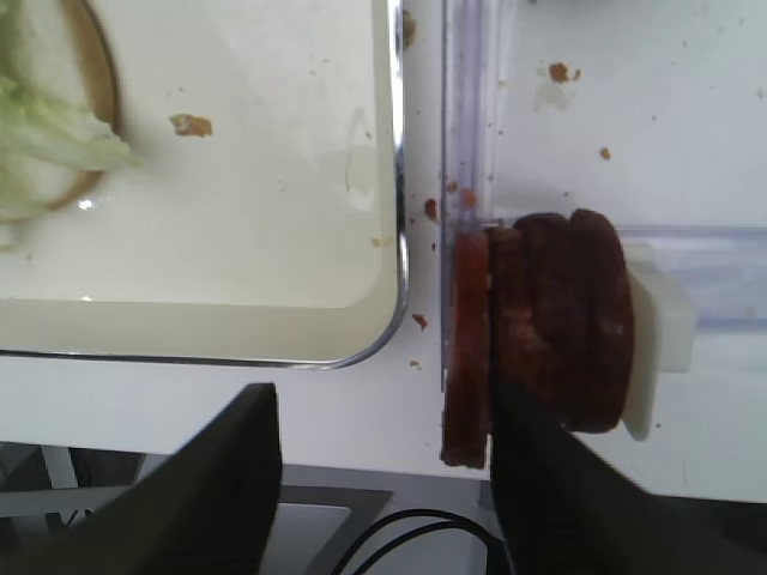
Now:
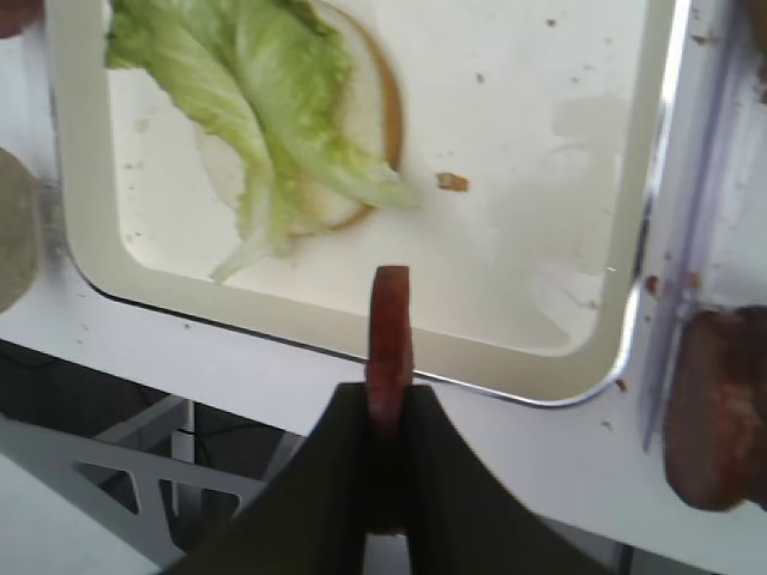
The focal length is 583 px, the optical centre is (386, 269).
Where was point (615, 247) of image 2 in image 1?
[385, 174]
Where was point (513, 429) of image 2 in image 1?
[325, 391]
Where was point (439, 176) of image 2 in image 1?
[173, 120]
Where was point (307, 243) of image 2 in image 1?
[35, 227]
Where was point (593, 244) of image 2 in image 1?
[362, 175]
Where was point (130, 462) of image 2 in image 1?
out of view
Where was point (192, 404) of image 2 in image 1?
hidden
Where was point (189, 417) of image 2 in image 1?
hidden
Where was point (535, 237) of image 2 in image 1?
[299, 177]
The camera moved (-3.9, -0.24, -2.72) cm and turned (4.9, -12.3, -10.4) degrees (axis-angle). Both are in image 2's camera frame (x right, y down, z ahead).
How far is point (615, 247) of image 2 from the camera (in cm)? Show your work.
Match in image 1: (385, 174)
Lens distortion: small
With the camera's turn undone = (385, 174) rotated by (-4.9, 12.3, 10.4) degrees = (524, 236)
Parallax in x = 524 - 615 = -91 px
Pixels from centre = 524 - 386 = 138 px
Depth = (focal length × move right - pixels from centre × move ahead) / parallax = (583 × (-3.9) - 138 × (-2.72)) / (-91) = (-2273.7 - (-375.36)) / (-91) = -1898.34 / (-91) = 20.9 cm
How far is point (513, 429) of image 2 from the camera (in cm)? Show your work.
Match in image 1: (325, 391)
Lens distortion: small
With the camera's turn undone = (325, 391) rotated by (-4.9, 12.3, 10.4) degrees = (424, 442)
Parallax in x = 424 - 513 = -89 px
Pixels from centre = 424 - 386 = 38 px
Depth = (focal length × move right - pixels from centre × move ahead) / parallax = (583 × (-3.9) - 38 × (-2.72)) / (-89) = (-2273.7 - (-103.36)) / (-89) = -2170.34 / (-89) = 24.4 cm
